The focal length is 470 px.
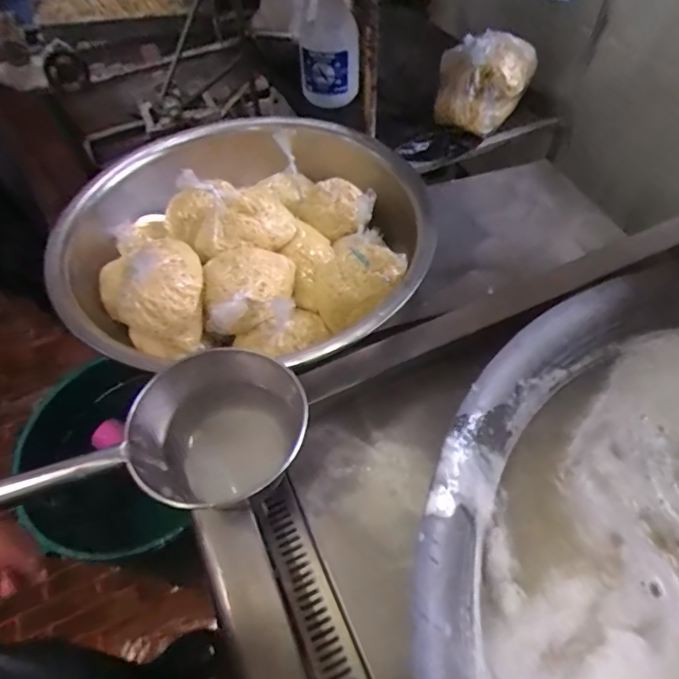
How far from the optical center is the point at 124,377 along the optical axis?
1037 millimetres

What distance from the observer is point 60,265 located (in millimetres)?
746

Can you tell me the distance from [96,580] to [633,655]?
123.6cm

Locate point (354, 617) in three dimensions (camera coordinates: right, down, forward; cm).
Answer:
(1.9, 33.8, 56.5)

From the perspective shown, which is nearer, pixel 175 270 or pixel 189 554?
pixel 175 270

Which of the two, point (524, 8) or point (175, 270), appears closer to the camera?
point (175, 270)

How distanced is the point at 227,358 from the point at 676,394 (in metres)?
0.58

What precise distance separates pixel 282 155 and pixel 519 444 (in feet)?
2.25

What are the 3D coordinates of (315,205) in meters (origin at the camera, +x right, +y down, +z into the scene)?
(-0.045, -0.252, 0.875)

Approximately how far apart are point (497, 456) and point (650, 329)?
0.32 meters

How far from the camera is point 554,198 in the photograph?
1047 millimetres

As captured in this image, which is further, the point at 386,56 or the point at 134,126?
the point at 134,126

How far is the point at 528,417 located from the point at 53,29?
2.14 m

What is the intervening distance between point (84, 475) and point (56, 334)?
55.38 inches

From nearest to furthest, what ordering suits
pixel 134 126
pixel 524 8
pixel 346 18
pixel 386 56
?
pixel 346 18 → pixel 386 56 → pixel 524 8 → pixel 134 126

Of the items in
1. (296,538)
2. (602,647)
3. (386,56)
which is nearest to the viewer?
(602,647)

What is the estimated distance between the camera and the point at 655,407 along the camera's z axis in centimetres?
59.4

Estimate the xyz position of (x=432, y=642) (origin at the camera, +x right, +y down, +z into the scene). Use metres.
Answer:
(0.083, 0.271, 0.416)

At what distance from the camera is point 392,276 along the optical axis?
0.73 m

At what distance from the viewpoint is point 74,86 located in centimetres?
181.1

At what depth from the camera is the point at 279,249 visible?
849 mm

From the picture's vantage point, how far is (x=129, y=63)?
1911mm

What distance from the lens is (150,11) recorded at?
1.75 meters
